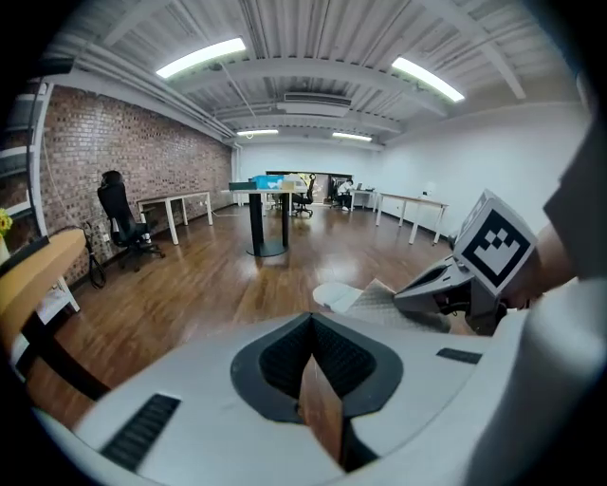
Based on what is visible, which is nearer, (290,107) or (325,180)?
(290,107)

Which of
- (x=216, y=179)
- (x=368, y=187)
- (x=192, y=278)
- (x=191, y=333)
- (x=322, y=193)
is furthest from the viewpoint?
(x=322, y=193)

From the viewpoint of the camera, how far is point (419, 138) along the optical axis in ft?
9.366

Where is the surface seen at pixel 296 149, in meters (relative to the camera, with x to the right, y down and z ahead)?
(-0.394, -3.614, 5.273)

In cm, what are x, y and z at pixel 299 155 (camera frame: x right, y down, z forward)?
(-28.0, -340.2, 537.3)

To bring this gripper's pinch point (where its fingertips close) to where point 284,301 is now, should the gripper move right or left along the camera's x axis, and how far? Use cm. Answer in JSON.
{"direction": "left", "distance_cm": 17.3}

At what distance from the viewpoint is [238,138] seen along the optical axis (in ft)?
14.293

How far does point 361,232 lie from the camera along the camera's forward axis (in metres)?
2.762

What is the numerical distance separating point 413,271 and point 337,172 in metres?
5.347

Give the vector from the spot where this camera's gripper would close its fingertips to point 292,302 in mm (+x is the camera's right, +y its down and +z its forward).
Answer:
(-108, 421, 903)

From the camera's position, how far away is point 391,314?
183 millimetres

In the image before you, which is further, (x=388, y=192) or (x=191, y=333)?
(x=388, y=192)

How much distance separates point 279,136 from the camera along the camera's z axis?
15.255ft

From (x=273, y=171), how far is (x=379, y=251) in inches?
207.30

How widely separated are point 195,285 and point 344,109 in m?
4.206

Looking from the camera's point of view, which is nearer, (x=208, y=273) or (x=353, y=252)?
(x=208, y=273)

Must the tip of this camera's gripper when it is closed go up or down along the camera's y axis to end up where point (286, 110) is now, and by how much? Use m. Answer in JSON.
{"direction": "up", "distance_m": 3.192}

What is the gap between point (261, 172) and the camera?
18.146 ft

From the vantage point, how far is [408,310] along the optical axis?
0.547 ft

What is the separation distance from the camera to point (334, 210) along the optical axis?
205.75 inches

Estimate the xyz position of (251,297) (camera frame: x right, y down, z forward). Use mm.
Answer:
(-420, 457, 1027)

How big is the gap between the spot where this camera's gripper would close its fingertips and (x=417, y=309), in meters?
0.151

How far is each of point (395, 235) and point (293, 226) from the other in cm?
207.3

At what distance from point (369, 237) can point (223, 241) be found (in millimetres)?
2448

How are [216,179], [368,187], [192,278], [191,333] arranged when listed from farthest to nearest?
[368,187]
[216,179]
[192,278]
[191,333]

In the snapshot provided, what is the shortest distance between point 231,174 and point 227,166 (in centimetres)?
50.1

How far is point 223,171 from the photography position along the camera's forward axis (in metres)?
4.661
